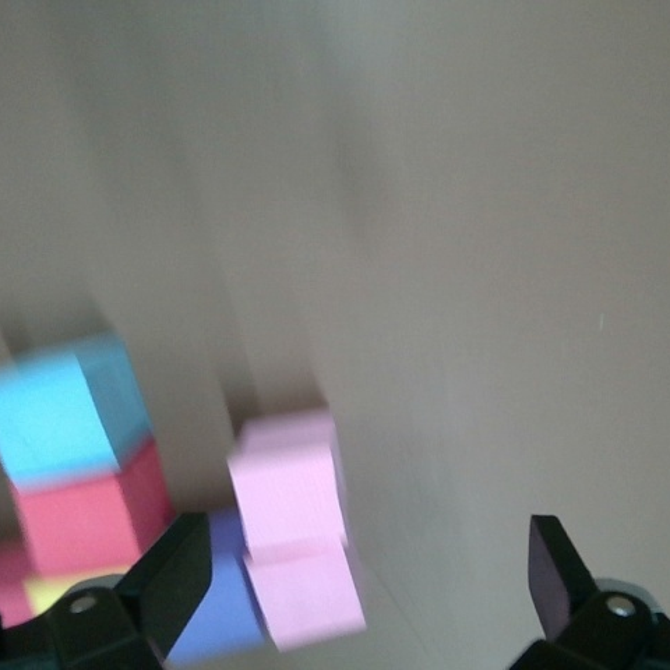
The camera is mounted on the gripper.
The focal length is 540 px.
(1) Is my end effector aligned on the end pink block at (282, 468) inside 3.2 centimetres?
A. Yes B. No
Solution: B
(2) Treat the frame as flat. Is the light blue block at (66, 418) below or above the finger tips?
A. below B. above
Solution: B
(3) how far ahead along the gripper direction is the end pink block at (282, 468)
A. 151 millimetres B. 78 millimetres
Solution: A
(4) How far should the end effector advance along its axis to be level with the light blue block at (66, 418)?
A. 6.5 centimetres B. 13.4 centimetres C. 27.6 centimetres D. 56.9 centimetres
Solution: B
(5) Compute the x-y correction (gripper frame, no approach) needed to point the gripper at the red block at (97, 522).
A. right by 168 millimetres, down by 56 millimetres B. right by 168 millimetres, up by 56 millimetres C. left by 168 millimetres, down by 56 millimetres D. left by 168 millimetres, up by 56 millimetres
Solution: C
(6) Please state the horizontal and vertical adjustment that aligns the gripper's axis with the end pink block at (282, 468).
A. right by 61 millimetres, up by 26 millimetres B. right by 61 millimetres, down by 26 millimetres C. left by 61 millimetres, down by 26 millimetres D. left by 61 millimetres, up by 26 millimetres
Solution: C
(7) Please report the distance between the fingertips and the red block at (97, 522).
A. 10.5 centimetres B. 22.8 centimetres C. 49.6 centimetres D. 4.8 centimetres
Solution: B
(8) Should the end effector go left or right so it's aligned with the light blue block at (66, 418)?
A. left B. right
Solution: A
